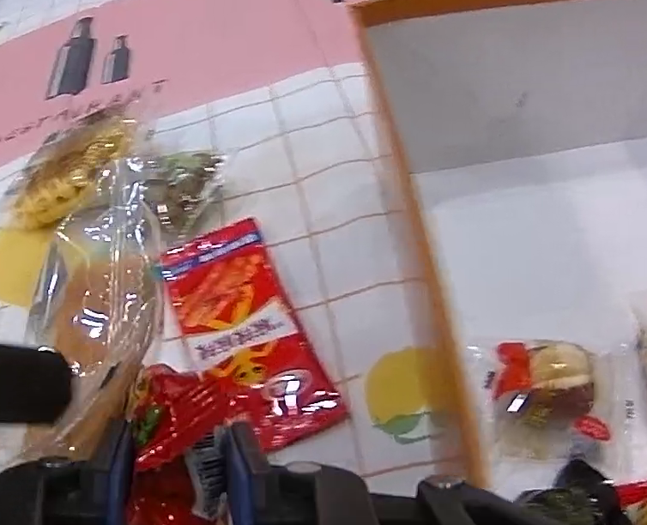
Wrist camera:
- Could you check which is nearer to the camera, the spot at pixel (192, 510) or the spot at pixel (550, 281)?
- The spot at pixel (192, 510) is in front.
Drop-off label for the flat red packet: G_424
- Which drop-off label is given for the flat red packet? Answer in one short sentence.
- The drop-off label for the flat red packet is G_424.
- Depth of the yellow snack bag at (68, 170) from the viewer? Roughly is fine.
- Roughly 15 inches.
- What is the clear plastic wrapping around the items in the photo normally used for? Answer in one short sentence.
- It is used to keep the contents clean and protected.
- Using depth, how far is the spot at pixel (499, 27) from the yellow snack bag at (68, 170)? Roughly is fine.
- ~11 inches
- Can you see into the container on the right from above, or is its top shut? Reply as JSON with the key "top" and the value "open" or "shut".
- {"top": "open"}
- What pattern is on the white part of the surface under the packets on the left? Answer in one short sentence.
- The surface has a grid of thin brownish-orange lines.
